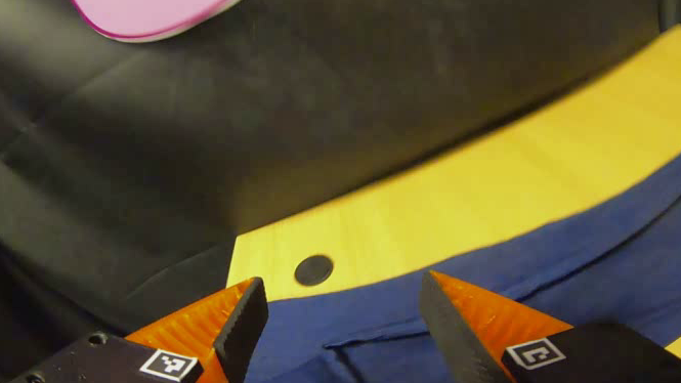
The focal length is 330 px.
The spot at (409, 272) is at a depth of 13.1 in.
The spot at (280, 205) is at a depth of 19.9 in.
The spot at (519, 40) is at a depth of 14.7 in.
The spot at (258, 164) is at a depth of 17.3 in.
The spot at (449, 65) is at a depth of 15.1 in.
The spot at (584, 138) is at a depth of 14.2 in.
